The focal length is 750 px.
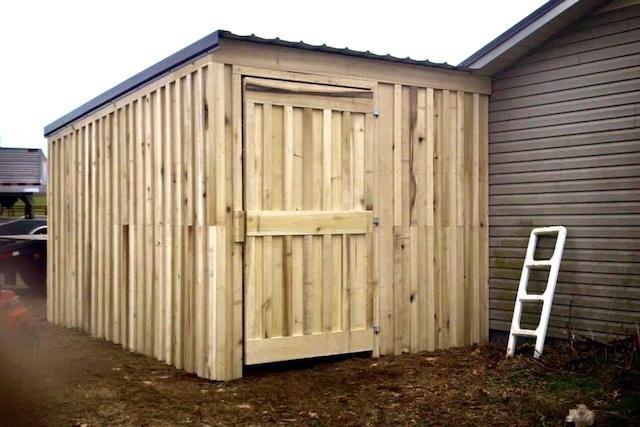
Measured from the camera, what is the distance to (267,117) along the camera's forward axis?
23.5 ft

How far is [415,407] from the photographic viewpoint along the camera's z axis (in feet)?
19.8

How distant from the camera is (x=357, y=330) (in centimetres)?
769

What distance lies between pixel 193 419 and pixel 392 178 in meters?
3.42

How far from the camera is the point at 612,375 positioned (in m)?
6.30

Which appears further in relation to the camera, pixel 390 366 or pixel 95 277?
pixel 95 277

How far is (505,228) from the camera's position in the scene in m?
8.61

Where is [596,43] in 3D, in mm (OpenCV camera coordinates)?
(2865, -1762, 7789)

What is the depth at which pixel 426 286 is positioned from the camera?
27.1ft

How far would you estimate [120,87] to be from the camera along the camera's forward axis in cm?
895

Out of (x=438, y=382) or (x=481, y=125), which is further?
(x=481, y=125)

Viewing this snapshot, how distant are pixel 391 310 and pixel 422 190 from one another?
1360mm

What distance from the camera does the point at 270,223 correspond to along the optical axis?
7133 mm

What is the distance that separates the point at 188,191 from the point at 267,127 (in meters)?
1.02

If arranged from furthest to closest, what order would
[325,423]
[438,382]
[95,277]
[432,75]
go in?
1. [95,277]
2. [432,75]
3. [438,382]
4. [325,423]

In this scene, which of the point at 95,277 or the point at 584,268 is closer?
the point at 584,268

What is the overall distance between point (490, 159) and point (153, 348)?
4.39 metres

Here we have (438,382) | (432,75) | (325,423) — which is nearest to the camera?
(325,423)

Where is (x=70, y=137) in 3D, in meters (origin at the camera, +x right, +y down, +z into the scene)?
(-3.68, -1.12, 11.09)

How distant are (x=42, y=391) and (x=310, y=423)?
8.31 feet

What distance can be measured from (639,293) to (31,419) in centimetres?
563

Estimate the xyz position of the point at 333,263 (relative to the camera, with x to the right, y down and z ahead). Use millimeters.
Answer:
(136, 503, 7559)

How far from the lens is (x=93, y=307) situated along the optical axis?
10.2 m
